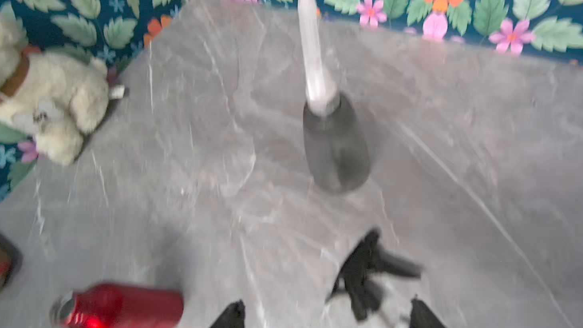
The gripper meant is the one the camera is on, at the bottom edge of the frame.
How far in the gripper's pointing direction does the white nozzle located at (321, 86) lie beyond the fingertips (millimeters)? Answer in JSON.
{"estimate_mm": 173}
